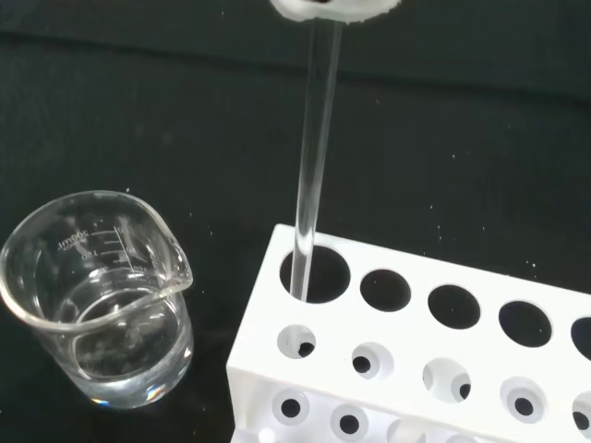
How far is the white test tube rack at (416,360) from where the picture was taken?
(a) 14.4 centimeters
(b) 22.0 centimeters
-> (b) 22.0 centimeters
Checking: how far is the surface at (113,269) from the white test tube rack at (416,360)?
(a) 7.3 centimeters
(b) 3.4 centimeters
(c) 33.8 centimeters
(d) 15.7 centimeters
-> (d) 15.7 centimeters
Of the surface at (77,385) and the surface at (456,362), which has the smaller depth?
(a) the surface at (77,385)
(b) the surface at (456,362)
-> (b) the surface at (456,362)
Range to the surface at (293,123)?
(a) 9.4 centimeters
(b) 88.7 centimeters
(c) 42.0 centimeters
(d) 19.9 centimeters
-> (c) 42.0 centimeters
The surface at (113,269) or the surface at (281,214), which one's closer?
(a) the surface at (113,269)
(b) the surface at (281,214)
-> (a) the surface at (113,269)
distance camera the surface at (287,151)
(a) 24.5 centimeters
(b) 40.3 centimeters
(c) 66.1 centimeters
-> (b) 40.3 centimeters
